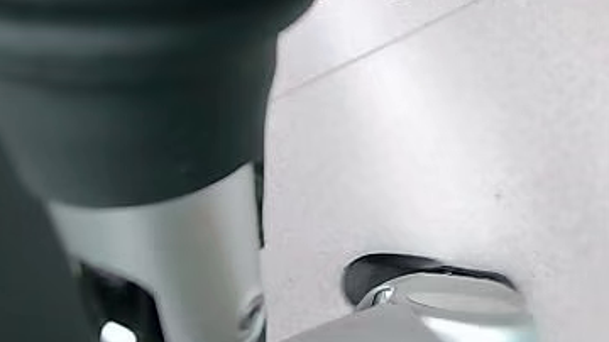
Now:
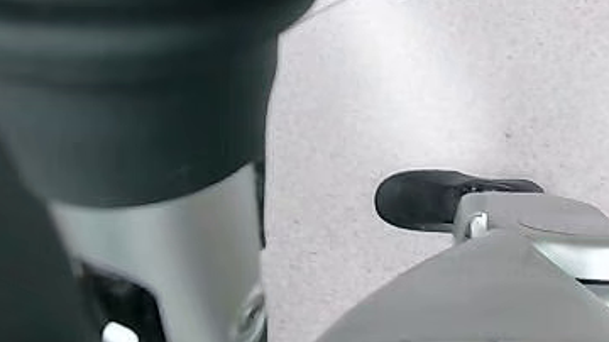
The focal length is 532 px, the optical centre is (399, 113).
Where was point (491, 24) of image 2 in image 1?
[480, 90]
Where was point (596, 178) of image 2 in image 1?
[585, 241]
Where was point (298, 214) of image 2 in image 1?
[290, 272]
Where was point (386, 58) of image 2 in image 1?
[381, 120]
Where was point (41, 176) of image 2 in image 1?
on the gripper
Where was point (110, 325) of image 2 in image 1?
on the gripper
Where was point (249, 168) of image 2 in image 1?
on the gripper
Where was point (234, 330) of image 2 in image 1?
on the gripper
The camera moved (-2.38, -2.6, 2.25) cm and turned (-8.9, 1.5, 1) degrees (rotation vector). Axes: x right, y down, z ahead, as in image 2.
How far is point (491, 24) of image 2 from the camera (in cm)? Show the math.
Match in image 1: (480, 90)
Lens distortion: small
Corrected for the turn = (480, 90) rotated by (8.9, -1.5, -1) degrees = (466, 5)
Parallax in x = 466 - 491 = -25 px
Pixels from centre = 466 - 399 = 67 px
Depth = (focal length * move right - pixels from centre * move ahead) / parallax = (532 * (-2.38) - 67 * 2.25) / (-25) = (-1266.16 - 150.75) / (-25) = -1416.91 / (-25) = 56.7 cm
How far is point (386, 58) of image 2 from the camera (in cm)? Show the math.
Match in image 1: (381, 120)
Lens distortion: small
Corrected for the turn = (381, 120) rotated by (8.9, -1.5, -1) degrees = (366, 37)
Parallax in y = 37 - 58 = -21 px
Pixels from centre = 37 - 113 = -76 px
Depth = (focal length * move down - pixels from centre * move ahead) / parallax = (532 * (-2.6) - (-76) * 2.25) / (-21) = (-1383.2 - (-171)) / (-21) = -1212.2 / (-21) = 57.7 cm
